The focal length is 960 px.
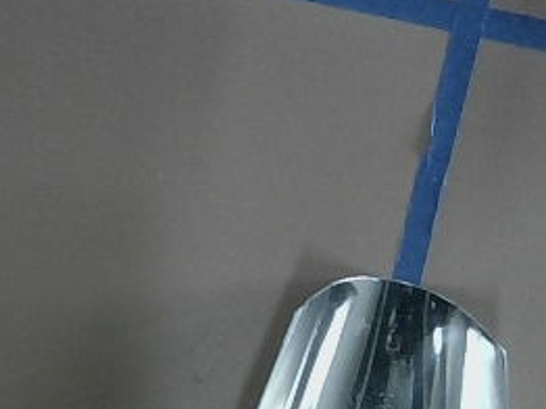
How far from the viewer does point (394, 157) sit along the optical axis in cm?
32.4

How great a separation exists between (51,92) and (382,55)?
0.362 feet

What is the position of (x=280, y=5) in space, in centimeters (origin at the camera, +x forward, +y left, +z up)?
(32.2, -0.2, 6.5)

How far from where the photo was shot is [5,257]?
326 mm

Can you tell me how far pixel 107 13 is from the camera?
0.32m

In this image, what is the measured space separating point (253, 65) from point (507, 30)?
8.4 cm

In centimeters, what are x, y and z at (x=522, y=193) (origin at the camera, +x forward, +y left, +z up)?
(32.5, -8.3, 0.4)

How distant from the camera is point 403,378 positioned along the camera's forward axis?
1.015ft

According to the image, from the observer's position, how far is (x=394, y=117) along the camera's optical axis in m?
0.32

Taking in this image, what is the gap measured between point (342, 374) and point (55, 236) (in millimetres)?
107

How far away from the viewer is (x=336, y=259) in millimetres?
326

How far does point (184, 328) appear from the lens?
327 mm

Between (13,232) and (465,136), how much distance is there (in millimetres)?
155

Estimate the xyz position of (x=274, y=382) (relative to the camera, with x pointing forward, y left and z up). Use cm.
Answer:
(31.3, 0.0, -5.8)

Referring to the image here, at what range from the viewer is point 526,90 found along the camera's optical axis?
0.32 metres

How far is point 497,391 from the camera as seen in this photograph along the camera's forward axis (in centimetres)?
31.3

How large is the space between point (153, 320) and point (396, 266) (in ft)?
0.28
